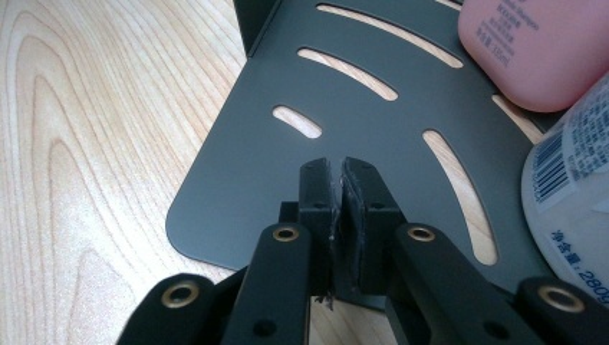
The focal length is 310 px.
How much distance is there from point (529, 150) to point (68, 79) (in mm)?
212

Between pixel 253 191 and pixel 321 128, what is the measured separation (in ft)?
0.130

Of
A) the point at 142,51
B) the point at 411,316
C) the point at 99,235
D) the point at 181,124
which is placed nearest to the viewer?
the point at 411,316

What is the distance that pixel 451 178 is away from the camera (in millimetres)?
118

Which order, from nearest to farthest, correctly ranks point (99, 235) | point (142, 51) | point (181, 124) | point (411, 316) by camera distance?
point (411, 316) → point (99, 235) → point (181, 124) → point (142, 51)

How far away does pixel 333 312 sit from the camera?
9.6 cm

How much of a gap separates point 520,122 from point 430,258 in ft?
0.342

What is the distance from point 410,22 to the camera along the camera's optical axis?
0.551 feet

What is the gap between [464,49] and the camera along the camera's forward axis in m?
0.155

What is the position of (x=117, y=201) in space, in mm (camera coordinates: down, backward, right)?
(11, -118, -71)

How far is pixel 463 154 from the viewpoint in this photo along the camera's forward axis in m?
0.124

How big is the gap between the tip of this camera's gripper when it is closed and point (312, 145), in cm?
2.4

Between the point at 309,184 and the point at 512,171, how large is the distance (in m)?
0.086

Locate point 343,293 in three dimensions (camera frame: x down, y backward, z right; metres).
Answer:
(0.037, -0.094, 0.012)

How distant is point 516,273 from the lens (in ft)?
0.326

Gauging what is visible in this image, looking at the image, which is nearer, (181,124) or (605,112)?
(605,112)

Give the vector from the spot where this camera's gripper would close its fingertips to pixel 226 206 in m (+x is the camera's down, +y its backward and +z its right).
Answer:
(0.006, -0.003, -0.037)

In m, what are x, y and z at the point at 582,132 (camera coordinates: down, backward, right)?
(-0.011, -0.085, 0.077)

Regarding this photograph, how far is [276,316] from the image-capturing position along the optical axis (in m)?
0.048

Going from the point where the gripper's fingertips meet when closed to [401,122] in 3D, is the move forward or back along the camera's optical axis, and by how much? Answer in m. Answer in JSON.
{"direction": "forward", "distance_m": 0.020}

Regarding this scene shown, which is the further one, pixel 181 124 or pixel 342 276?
pixel 181 124

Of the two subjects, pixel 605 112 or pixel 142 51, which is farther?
pixel 142 51

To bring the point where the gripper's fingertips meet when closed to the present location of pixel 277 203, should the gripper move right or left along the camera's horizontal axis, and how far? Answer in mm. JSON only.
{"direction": "left", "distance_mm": 18}

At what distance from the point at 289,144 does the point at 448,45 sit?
0.327ft

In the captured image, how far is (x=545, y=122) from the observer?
13.0cm

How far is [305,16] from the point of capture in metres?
0.173

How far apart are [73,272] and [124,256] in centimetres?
1.7
